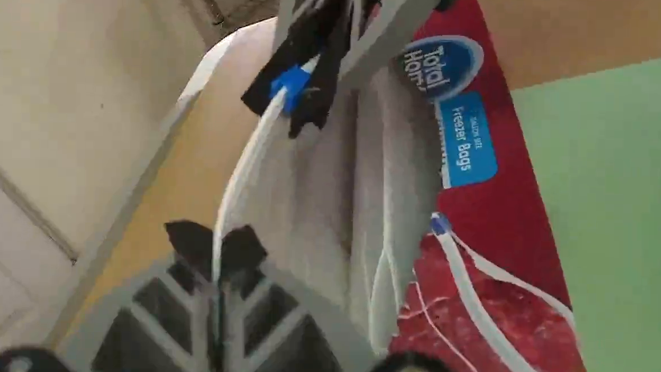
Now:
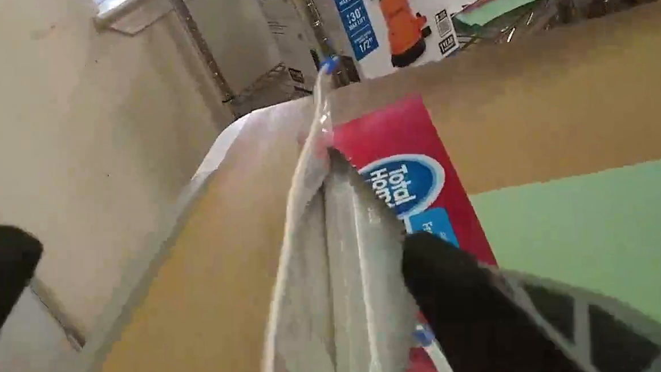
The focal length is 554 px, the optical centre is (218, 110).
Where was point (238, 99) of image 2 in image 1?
[229, 20]
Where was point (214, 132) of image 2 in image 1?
[202, 53]
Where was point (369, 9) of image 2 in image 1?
out of view
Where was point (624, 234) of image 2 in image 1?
[620, 134]
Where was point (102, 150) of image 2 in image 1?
[94, 80]
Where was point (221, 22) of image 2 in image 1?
out of view
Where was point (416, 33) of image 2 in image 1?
out of view
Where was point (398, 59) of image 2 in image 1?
out of view
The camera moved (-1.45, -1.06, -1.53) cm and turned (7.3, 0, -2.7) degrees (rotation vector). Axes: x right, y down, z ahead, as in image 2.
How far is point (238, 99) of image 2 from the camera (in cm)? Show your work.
Match in image 1: (229, 20)
Lens distortion: small
Corrected for the turn = (229, 20) rotated by (-7.3, 0, 2.7) degrees = (231, 92)
Disparity in x = 231 - 238 = -7 px, too small to triangulate
Depth by eye ≈ 118.4 cm
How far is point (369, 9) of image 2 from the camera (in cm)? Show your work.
Match in image 1: out of view, so can't triangulate
Depth by eye ≈ 80.6 cm
